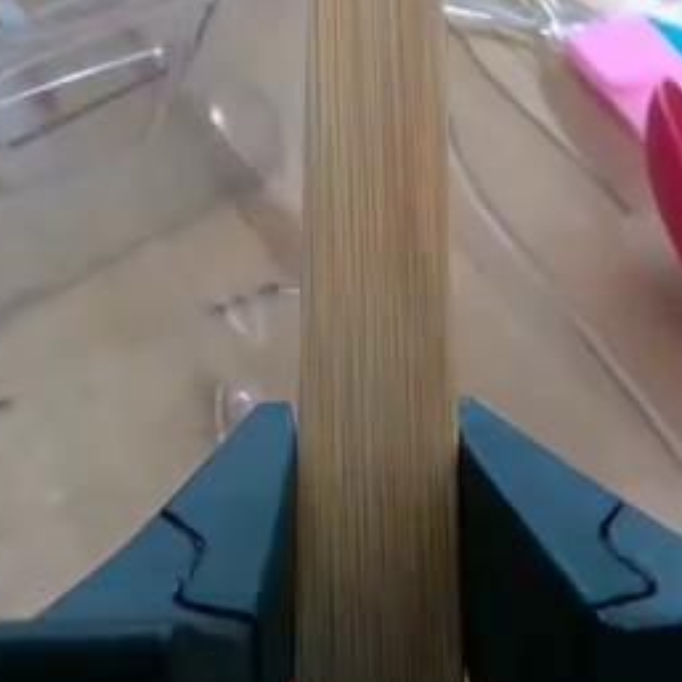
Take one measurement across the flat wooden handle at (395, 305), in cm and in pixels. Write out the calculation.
Physical size ≈ 1.6 cm
Edges: (301, 305), (447, 305)
Size in the image = 447 − 301 = 146 px
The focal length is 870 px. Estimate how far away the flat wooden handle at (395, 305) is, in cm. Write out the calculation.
Distance from the camera = focal length × physical size / size in the image = 870 × 1.6 / 146 = 9.5 cm
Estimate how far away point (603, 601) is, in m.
0.06
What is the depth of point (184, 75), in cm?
32.1
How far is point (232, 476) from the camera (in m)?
0.08
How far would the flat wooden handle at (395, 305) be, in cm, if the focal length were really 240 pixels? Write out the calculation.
Distance from the camera = focal length × physical size / size in the image = 240 × 1.6 / 146 = 2.6 cm
